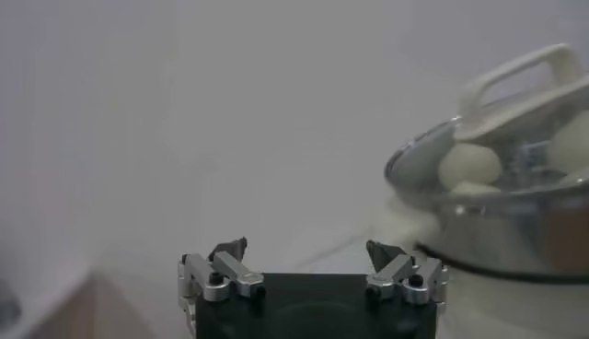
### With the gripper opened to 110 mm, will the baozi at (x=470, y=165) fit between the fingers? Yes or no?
Yes.

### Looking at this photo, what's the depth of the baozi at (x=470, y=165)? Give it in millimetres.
Roughly 380 mm.

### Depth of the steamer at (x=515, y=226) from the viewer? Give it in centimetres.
Roughly 21.5 cm.

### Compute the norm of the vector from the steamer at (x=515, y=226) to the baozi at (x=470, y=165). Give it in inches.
Roughly 7.2 in.

